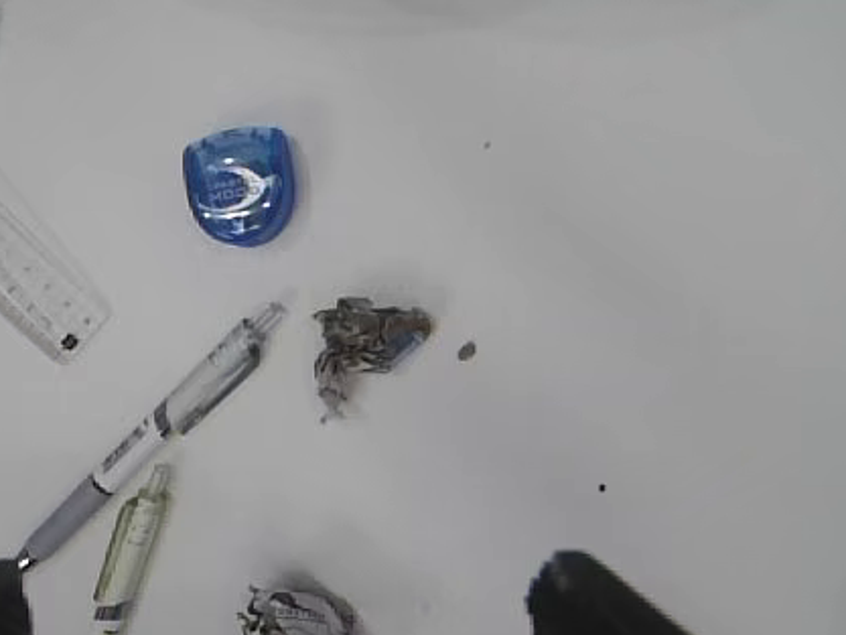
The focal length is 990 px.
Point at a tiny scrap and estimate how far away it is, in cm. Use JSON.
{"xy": [370, 337], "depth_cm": 33.4}
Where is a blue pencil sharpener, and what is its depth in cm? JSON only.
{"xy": [238, 175], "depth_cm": 34.1}
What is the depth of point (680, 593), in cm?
33.1
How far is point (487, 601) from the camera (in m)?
0.347
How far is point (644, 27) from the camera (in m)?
0.322
